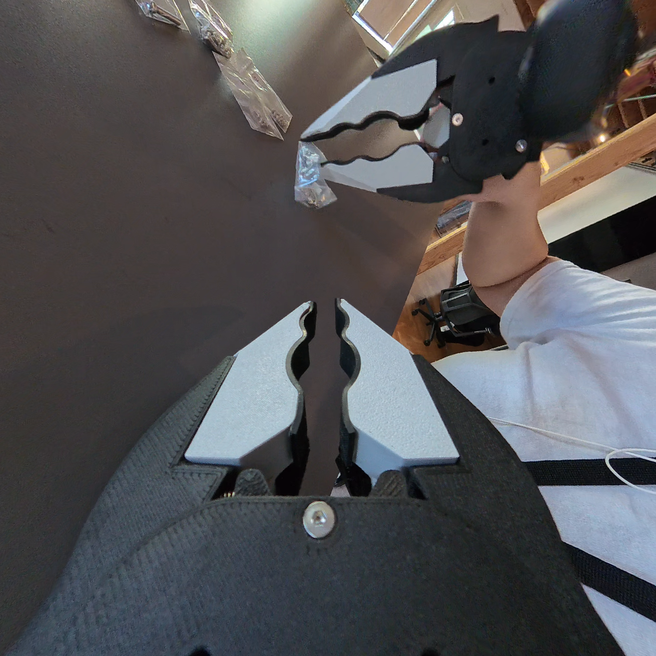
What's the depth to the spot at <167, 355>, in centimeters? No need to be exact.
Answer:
11 cm
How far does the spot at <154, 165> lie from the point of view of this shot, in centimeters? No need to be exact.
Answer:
14 cm
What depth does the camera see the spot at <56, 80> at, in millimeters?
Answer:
122 mm
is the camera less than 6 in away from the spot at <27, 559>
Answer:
yes
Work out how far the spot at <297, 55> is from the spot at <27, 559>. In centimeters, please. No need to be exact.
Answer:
48 cm
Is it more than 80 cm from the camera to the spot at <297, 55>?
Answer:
no
